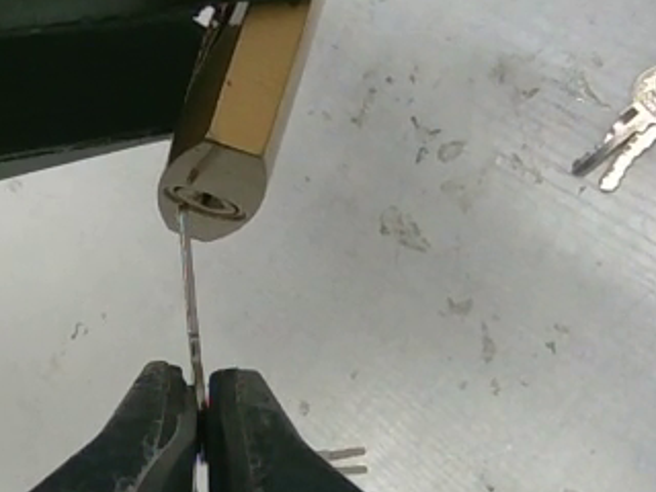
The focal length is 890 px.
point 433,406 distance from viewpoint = 12 in
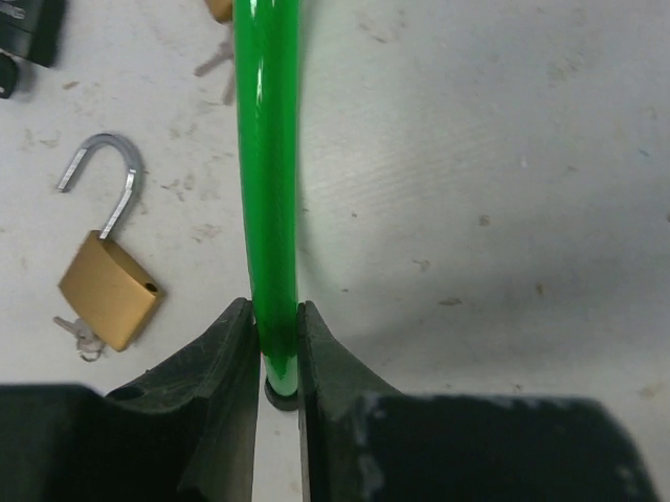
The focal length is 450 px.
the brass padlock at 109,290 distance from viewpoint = 11 in
